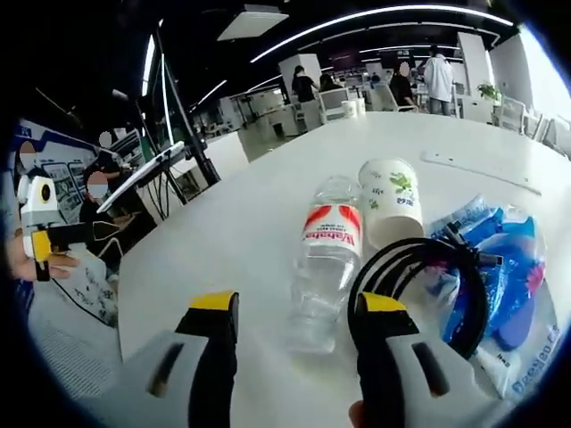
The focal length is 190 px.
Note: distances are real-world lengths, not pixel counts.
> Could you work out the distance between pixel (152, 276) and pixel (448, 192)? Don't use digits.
forty-eight centimetres
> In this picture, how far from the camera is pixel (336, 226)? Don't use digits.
fourteen centimetres
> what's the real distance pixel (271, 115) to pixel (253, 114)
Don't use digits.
sixty-nine centimetres
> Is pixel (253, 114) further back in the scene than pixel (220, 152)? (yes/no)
yes
